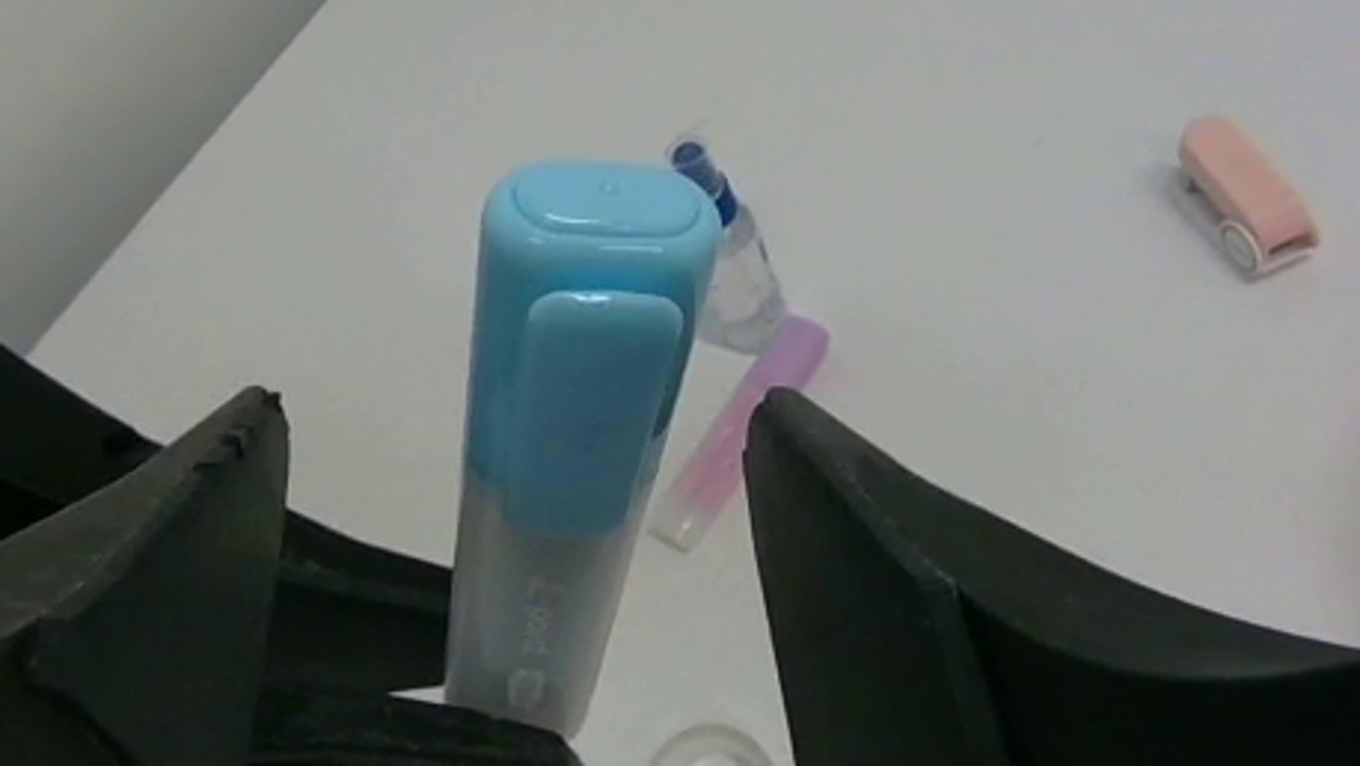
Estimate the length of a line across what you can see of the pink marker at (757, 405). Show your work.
Physical span ≈ 12.0 cm
Edge pixels: (665, 542), (812, 325)
Apparent span = sqrt((812 - 665)^2 + (542 - 325)^2) = 262 px
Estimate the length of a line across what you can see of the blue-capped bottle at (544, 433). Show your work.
Physical span ≈ 2.2 cm
Edge pixels: (467, 413), (656, 463)
Apparent span = sqrt((656 - 467)^2 + (463 - 413)^2) = 196 px
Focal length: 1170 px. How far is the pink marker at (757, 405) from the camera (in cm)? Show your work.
Depth = focal length * physical span / apparent span = 1170 * 12.0 / 262 = 53.6 cm
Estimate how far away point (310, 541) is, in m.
0.185
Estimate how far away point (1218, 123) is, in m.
0.489
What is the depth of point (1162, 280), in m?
0.496
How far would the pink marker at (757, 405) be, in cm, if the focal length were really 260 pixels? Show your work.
Depth = focal length * physical span / apparent span = 260 * 12.0 / 262 = 11.9 cm
